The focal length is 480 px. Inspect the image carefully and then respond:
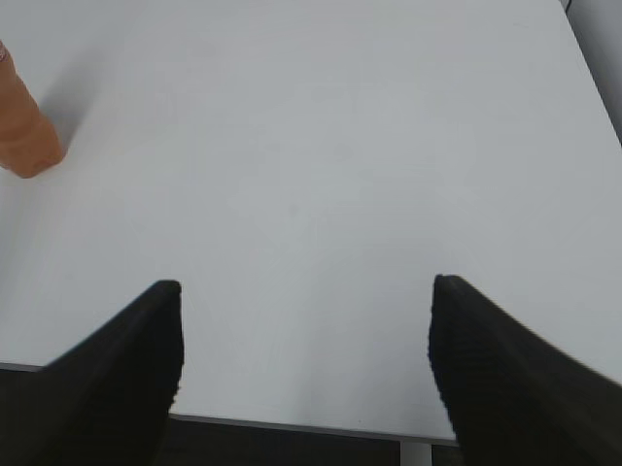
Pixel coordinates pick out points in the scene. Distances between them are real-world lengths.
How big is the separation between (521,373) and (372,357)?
0.932ft

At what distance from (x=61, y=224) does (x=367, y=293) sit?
270mm

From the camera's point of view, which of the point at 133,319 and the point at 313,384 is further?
the point at 313,384

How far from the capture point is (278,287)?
38.2 cm

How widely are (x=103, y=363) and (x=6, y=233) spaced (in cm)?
40.1

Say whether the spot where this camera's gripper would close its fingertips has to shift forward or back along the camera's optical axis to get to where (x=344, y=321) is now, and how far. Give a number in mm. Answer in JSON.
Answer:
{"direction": "forward", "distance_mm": 244}

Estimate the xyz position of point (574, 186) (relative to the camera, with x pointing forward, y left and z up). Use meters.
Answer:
(0.446, -0.243, 0.026)

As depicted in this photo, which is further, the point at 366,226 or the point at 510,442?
the point at 366,226

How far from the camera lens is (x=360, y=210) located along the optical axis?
0.428m

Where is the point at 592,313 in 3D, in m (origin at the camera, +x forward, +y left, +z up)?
(0.371, -0.215, -0.076)

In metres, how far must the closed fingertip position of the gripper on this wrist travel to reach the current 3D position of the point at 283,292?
0.262

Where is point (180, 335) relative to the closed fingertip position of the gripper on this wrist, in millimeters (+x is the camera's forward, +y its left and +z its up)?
(-3, 32, -4)

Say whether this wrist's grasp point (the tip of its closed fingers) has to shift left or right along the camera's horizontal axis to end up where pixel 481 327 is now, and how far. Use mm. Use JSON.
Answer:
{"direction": "right", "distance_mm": 33}

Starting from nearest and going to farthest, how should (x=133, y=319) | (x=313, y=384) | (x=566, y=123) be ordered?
(x=133, y=319)
(x=313, y=384)
(x=566, y=123)

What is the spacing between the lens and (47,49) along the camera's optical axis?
22.15 inches

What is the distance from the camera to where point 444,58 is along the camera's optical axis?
55.9 cm

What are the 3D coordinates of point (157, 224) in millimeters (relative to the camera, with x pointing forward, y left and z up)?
(418, 136, -9)

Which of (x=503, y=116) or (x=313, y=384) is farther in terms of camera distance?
(x=503, y=116)

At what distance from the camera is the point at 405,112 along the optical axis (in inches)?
19.86

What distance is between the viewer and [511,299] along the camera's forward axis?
0.377 m

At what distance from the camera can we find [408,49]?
0.569m

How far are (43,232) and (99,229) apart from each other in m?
0.047

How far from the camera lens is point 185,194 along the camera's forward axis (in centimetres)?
43.8

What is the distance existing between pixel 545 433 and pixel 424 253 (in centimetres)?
33.9

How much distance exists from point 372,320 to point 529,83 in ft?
1.119

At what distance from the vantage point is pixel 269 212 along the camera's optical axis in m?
0.426

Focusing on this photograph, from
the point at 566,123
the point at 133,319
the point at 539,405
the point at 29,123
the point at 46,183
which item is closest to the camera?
the point at 539,405
